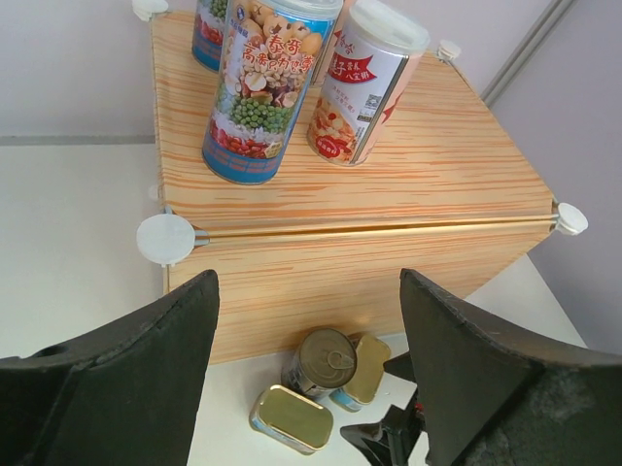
L/R offset from the gripper to the dark can at <323, 364> ... 0.014 metres to the right
the dark can at <323, 364> approach-axis distance ahead of gripper ... 0.088 metres
side offset from the fingertips to the gold tin at <284, 415> ... 0.034 metres to the left
the gold tin at <284, 415> forward offset from fingertips along the tool axis ... 0.043 metres
